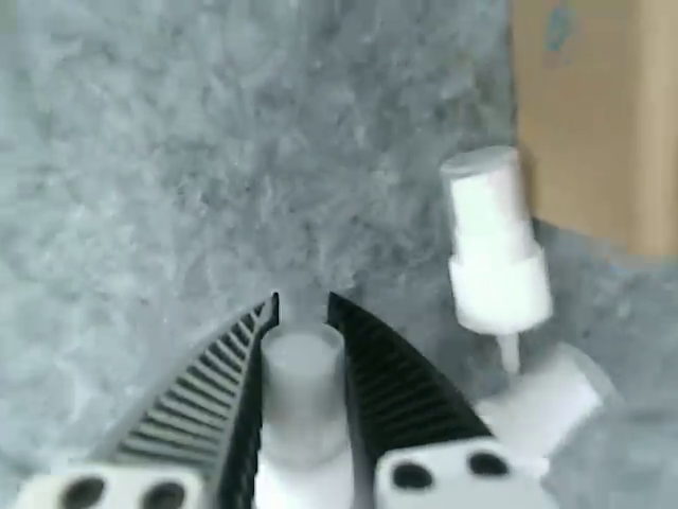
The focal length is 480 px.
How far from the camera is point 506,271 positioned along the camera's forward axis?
0.111 m

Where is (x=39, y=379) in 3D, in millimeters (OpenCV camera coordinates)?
(-84, 34, 136)

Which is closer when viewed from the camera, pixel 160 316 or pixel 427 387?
pixel 427 387

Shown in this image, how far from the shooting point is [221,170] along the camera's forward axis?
12.6cm

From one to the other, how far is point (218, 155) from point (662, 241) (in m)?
0.099

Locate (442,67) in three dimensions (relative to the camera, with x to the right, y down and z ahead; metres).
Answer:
(0.027, -0.049, 0.121)

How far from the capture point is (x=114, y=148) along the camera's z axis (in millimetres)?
124

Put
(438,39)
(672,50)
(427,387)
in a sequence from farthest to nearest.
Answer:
(438,39), (427,387), (672,50)

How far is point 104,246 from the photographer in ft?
0.423

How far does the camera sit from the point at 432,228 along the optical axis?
12.7 cm

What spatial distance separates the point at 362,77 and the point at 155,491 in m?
0.101

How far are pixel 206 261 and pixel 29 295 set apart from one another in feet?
0.163

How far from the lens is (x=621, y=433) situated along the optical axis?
0.142 m

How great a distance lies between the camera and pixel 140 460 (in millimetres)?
79

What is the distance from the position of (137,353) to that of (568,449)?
12.9 centimetres

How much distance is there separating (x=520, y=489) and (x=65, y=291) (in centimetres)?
12.1

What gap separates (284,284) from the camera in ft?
0.430

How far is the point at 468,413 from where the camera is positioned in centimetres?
9.1

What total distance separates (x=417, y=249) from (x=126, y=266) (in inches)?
3.11

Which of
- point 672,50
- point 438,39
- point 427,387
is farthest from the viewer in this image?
point 438,39

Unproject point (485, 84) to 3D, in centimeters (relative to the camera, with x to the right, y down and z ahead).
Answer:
(3.8, -4.5, 12.3)

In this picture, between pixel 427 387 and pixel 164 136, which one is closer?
pixel 427 387
